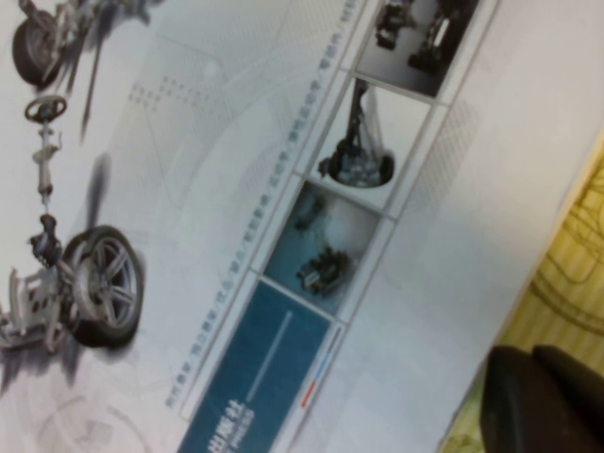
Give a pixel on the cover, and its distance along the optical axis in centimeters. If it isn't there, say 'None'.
(282, 189), 14.9 cm
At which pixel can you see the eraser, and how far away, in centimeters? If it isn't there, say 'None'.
None
